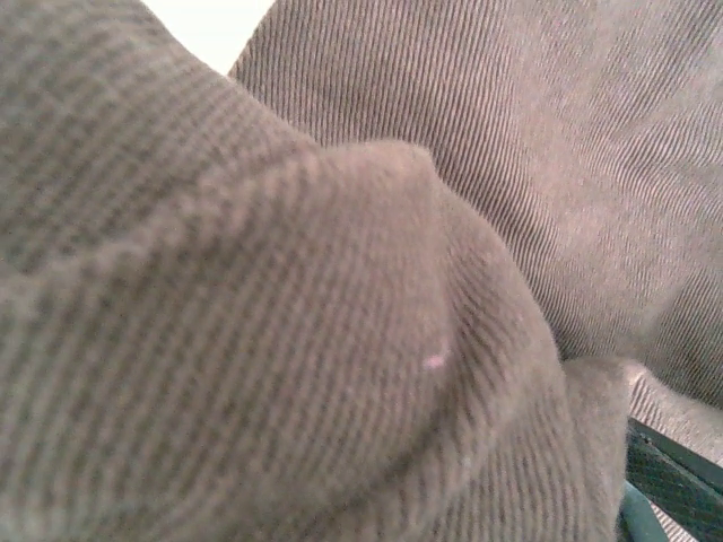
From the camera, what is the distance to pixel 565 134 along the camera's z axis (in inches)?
5.80

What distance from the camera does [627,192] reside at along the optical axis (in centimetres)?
14.8

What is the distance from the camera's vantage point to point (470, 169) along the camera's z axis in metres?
0.136

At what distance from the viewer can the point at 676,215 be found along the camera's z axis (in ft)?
0.487

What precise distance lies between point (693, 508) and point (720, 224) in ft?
0.409

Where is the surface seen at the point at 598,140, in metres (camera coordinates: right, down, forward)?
(0.081, -0.046, 0.149)

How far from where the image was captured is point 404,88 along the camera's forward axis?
0.131m

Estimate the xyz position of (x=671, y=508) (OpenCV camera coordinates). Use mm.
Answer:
(47, 36, 67)

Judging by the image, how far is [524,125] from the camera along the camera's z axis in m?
0.142

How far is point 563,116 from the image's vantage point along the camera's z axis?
147 mm

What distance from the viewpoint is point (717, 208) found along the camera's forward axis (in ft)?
0.482

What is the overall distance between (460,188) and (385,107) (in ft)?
0.107
